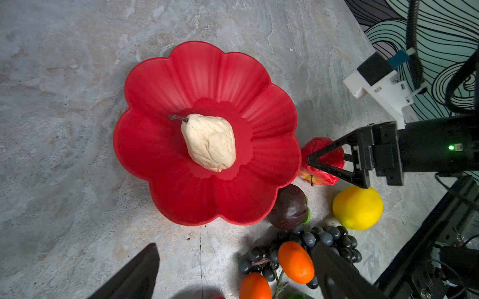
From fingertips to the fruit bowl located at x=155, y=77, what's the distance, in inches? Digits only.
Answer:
9.1
